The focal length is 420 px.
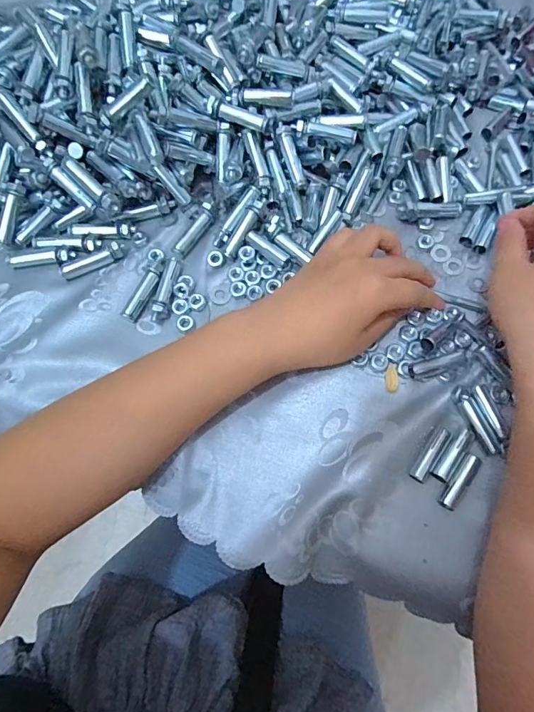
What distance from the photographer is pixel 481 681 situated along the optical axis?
0.241 meters

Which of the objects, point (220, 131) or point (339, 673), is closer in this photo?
point (220, 131)

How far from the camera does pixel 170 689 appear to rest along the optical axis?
0.348 m

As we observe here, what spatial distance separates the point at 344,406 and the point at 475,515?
4.27 inches

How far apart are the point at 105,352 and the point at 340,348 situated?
17.5 cm

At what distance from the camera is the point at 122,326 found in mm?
319

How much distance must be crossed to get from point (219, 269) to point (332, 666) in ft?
1.207

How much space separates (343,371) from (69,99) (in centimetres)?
29.8

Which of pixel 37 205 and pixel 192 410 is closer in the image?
pixel 192 410

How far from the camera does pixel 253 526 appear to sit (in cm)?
27.3

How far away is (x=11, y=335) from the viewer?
12.49 inches

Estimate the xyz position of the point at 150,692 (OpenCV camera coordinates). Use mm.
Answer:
(-95, 273, 346)

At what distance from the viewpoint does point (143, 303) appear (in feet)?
1.062

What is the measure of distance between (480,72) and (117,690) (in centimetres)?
62.9

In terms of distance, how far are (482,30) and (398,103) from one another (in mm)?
133

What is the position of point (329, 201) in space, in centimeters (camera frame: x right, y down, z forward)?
(5.1, -12.6, 33.8)

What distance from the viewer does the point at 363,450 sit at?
284 mm

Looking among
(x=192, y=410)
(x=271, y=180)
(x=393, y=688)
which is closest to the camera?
(x=192, y=410)

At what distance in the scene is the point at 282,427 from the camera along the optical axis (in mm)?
297

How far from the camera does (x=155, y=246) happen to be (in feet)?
1.134

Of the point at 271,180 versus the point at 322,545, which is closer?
the point at 322,545

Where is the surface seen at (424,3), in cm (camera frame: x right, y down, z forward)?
(15.7, -35.2, 41.0)

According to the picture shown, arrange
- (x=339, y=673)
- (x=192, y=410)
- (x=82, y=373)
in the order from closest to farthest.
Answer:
(x=192, y=410) < (x=82, y=373) < (x=339, y=673)
